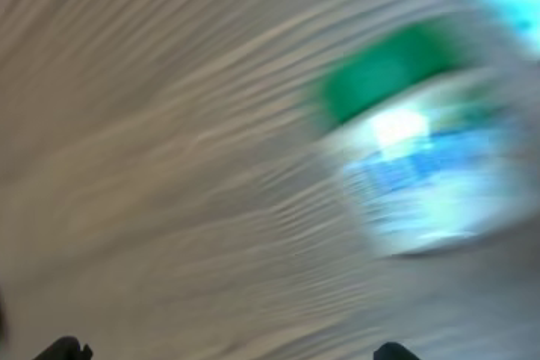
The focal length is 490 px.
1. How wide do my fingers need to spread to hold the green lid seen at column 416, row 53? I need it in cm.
2.7 cm
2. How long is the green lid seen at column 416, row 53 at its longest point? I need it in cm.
6.8 cm
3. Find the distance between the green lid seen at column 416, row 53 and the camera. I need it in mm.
237 mm
